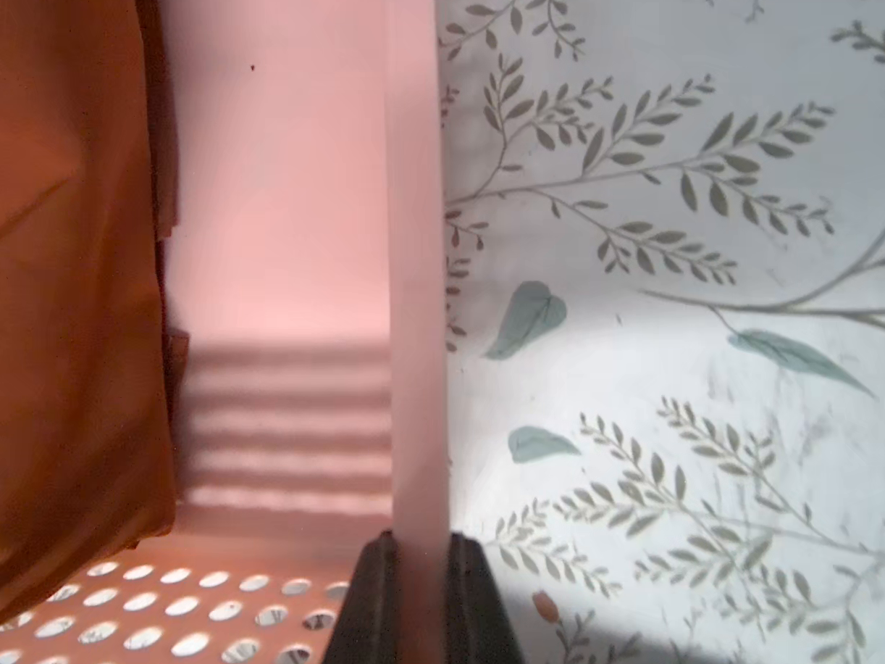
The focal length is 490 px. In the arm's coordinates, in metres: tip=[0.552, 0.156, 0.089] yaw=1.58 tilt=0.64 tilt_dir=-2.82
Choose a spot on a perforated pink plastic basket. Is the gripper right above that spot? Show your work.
Perforated pink plastic basket: pixel (182, 637)
Going straight down, the gripper lands at: (438, 571)
Error right in the image ≈ -0.081 m
Error up in the image ≈ -0.034 m
Image right, in the arm's axes = (cos(yaw), sin(yaw)) = (cos(1.58), sin(1.58)) = (-0.009, 1.000)
Image up, in the arm's axes = (-sin(yaw), cos(yaw)) = (-1.000, -0.009)
Move = error right × image right + error up × image up = -0.081 × (-0.009, 1.000) + (-0.034) × (-1.000, -0.009) = (0.035, -0.081) m
Goal = tip + move = (0.552, 0.156) + (0.035, -0.081) = (0.587, 0.075) m
Length of the move = √(0.035² + (-0.081)²) = 0.088 m
Lined up (within 0.02 m)? 0.088 ≥ 0.02, so no
